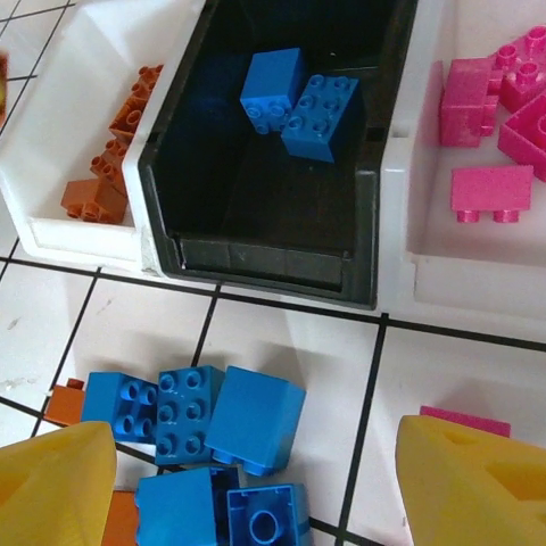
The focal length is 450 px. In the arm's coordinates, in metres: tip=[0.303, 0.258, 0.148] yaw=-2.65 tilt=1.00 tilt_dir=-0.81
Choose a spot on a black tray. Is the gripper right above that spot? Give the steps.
Black tray: pixel (266, 271)
Where the gripper would land: (368, 479)
Gap right in the picture ~ -0.030 m
Gap up in the picture ~ 0.094 m
Picture right, in the arm's axes = (cos(yaw), sin(yaw)) = (cos(-2.65), sin(-2.65)) = (-0.882, -0.472)
Picture up, in the arm's axes = (-sin(yaw), cos(yaw)) = (0.472, -0.882)
Move = gap right * picture right + gap up * picture up = -0.030 * (-0.882, -0.472) + 0.094 * (0.472, -0.882) = (0.071, -0.069) m
Goal = tip + move = (0.303, 0.258) + (0.071, -0.069) = (0.374, 0.189) m
Distance to move = sqrt(0.071**2 + (-0.069)**2) = 0.099 m
Lined up (within 0.02 m)? 0.099 >= 0.02, so no
